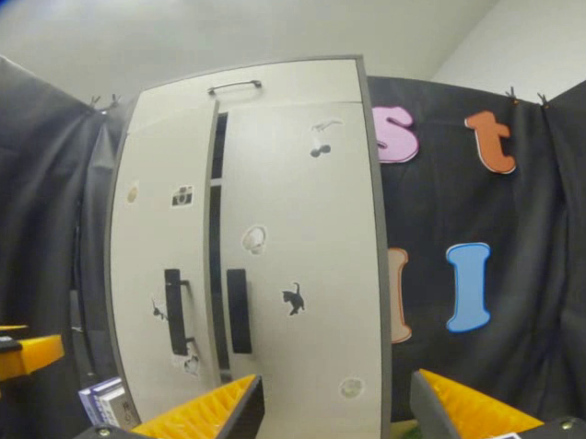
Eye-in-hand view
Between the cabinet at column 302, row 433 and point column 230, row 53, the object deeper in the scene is point column 230, row 53.
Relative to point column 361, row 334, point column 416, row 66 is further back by 165 centimetres.
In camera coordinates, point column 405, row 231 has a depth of 81 centimetres.
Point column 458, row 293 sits 76 centimetres from the camera.
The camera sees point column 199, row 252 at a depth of 43 centimetres.
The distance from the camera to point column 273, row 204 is 48 centimetres.
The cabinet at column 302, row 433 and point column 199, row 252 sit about 39 centimetres from each other.
